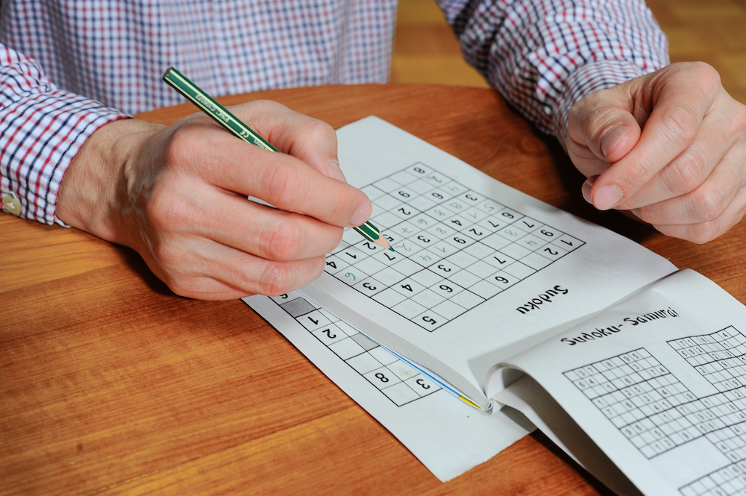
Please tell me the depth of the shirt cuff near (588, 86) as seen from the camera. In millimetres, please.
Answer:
I'd estimate 525 millimetres.
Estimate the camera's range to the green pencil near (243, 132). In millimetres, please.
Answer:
373 millimetres.
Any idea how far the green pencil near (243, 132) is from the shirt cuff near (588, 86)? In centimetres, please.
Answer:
Roughly 25.0 centimetres.
